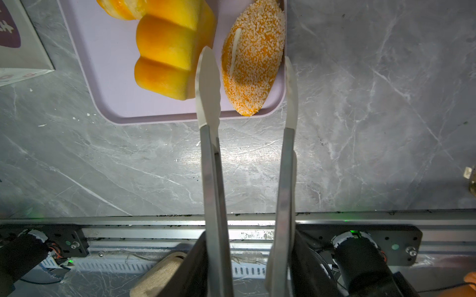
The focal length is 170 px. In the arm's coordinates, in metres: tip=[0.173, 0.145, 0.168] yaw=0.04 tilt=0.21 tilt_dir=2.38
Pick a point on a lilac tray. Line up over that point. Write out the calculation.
Lilac tray: pixel (103, 36)
Where the gripper would land: (262, 143)
Error right in the picture: about -0.212 m
Error up in the picture: about 0.134 m
Picture right, in the arm's axes = (cos(yaw), sin(yaw)) = (cos(0.04), sin(0.04)) = (0.999, 0.040)
Picture up, in the arm's axes = (-sin(yaw), cos(yaw)) = (-0.040, 0.999)
Move = error right * picture right + error up * picture up = -0.212 * (0.999, 0.040) + 0.134 * (-0.040, 0.999) = (-0.217, 0.125) m
New position = tip + move = (0.173, 0.145) + (-0.217, 0.125) = (-0.044, 0.270) m
Length of the move = sqrt((-0.217)^2 + 0.125^2) = 0.250 m
Lined up to begin with (within 0.02 m)? 0.250 >= 0.02, so no
